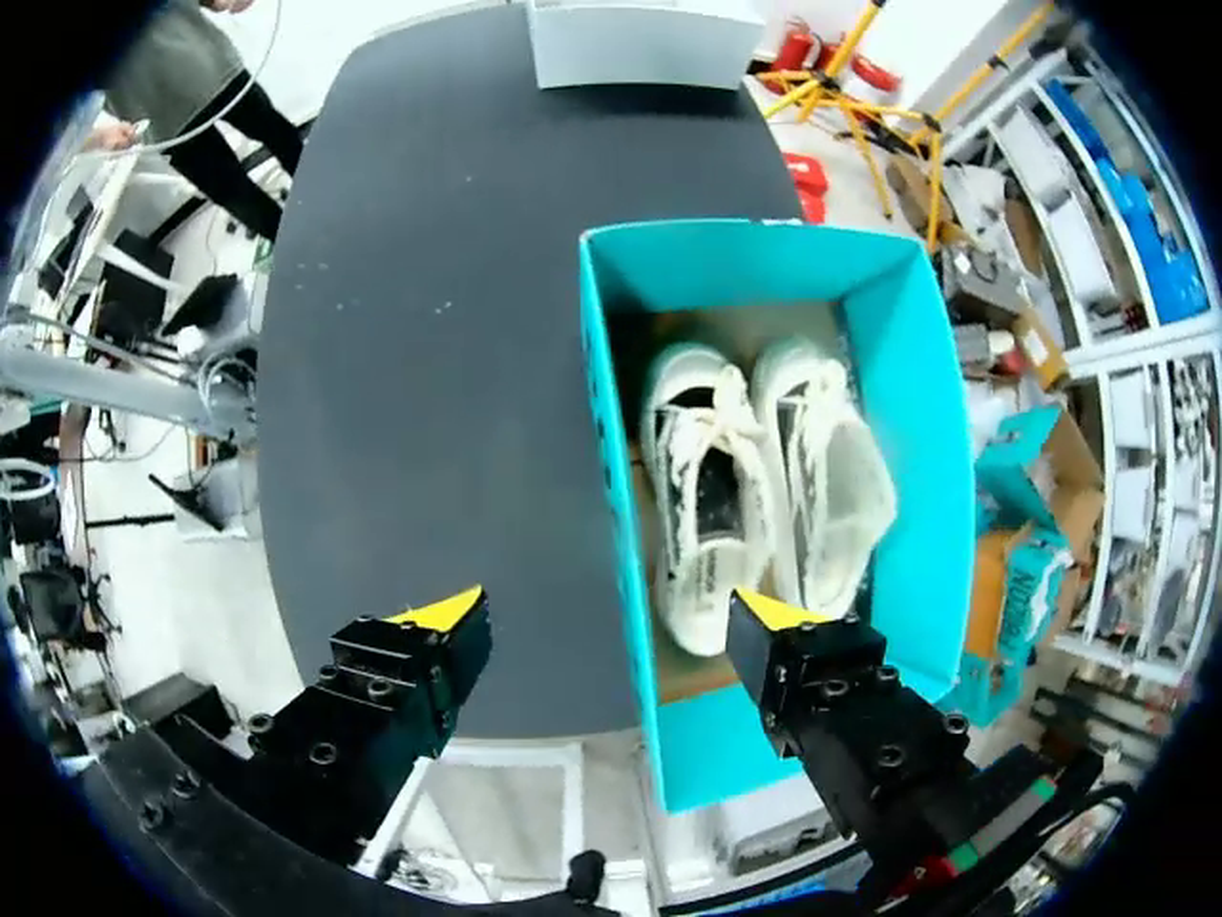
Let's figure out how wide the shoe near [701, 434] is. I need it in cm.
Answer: 8.2 cm.
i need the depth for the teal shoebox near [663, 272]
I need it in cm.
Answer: 27.7 cm.
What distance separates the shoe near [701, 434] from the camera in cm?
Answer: 28.4 cm.
